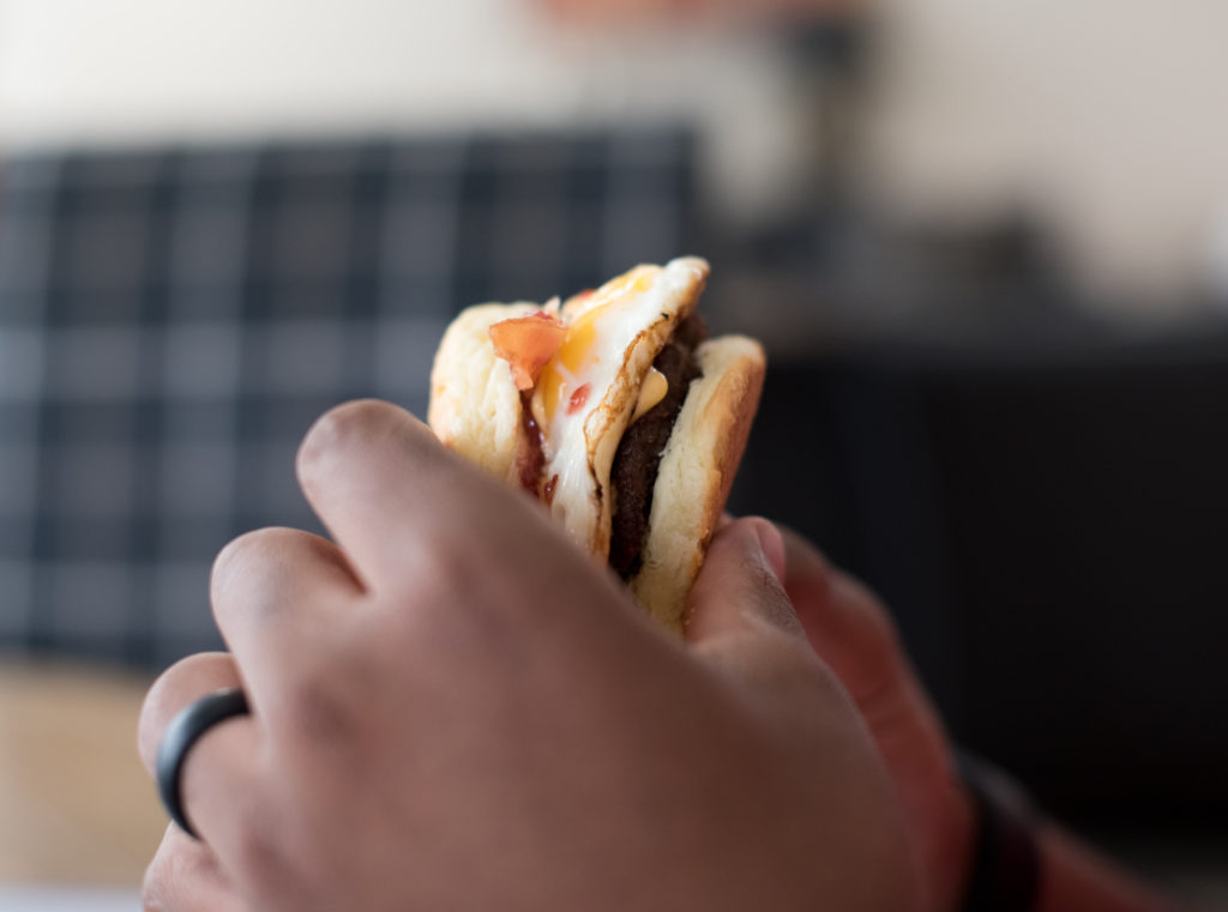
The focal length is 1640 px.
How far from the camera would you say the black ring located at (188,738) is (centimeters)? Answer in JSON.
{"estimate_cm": 25.6}

